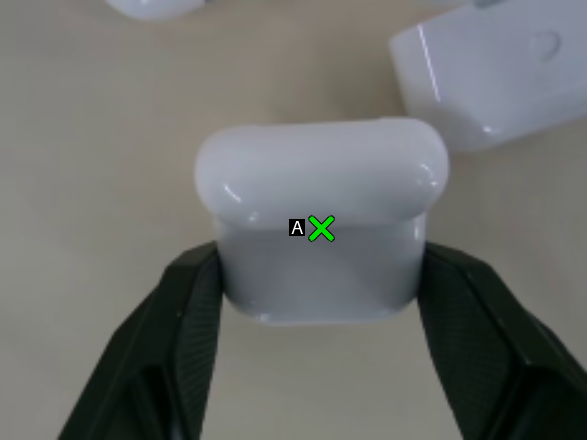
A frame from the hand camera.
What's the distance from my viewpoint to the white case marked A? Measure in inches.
Approx. 3.1 in.
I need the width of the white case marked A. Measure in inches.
Approx. 1.8 in.
